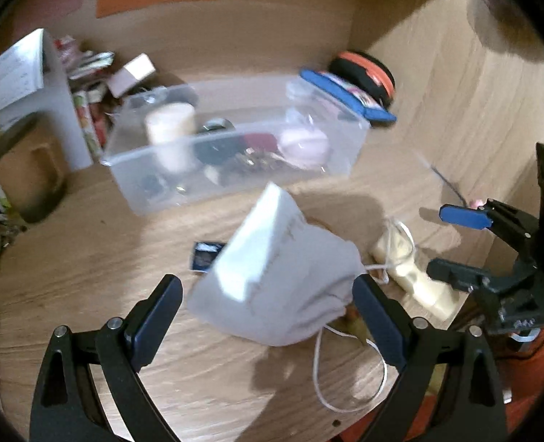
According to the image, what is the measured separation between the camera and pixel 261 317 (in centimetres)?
11.9

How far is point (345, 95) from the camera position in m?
0.331

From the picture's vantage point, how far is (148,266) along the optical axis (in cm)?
16.1

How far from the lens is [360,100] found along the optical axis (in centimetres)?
32.0

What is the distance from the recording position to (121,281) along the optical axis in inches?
5.81

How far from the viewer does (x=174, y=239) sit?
18.1 cm

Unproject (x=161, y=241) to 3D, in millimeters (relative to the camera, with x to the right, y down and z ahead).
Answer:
(-97, 18, 178)

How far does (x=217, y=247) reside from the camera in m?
0.173

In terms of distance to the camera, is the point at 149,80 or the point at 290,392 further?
the point at 149,80

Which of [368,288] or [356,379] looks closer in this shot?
[368,288]

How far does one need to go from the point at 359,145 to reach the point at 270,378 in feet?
0.791

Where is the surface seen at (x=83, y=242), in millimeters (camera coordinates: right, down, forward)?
(-186, 23, 161)

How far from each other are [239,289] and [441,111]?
42.8cm

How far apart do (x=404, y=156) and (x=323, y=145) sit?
227 mm

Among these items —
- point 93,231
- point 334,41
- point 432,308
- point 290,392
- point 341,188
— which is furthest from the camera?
point 334,41

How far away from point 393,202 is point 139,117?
13.96 inches

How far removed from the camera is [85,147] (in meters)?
0.209

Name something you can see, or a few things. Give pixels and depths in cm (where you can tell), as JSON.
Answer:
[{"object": "white drawstring pouch", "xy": [279, 271]}, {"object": "brown mug", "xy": [33, 184]}, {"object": "clear plastic bin", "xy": [232, 152]}, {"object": "small dark card", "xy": [205, 256], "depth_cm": 16.6}]
